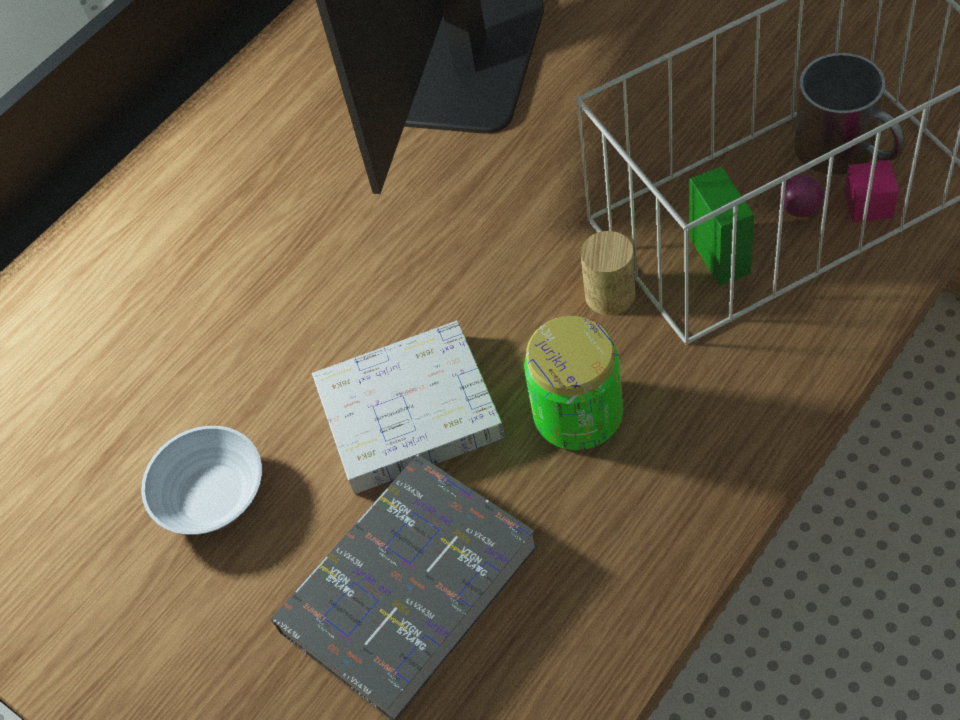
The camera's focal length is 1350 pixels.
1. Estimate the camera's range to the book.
1.2 m
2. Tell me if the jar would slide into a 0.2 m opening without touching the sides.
yes
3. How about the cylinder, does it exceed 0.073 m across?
no
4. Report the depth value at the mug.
1.3 m
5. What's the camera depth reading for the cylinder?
1.3 m
